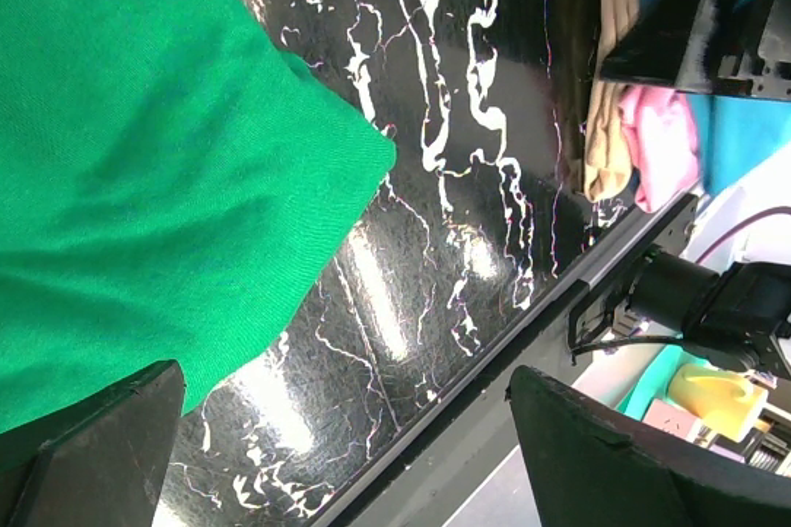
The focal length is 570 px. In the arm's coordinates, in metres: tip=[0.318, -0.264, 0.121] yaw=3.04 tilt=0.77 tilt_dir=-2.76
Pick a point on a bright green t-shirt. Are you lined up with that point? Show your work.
Bright green t-shirt: at (76, 162)
Going straight down, the gripper lands at: (230, 284)
Error right in the picture ~ -0.036 m
Error up in the picture ~ 0.047 m
Picture right, in the arm's axes = (cos(yaw), sin(yaw)) = (cos(3.04), sin(3.04)) = (-0.995, 0.101)
Picture up, in the arm's axes = (-sin(yaw), cos(yaw)) = (-0.101, -0.995)
Move = error right * picture right + error up * picture up = -0.036 * (-0.995, 0.101) + 0.047 * (-0.101, -0.995) = (0.031, -0.050) m
Goal = tip + move = (0.318, -0.264) + (0.031, -0.050) = (0.349, -0.314) m
Length of the move = sqrt(0.031**2 + (-0.050)**2) = 0.059 m
Lined up (within 0.02 m)? 0.059 >= 0.02, so no
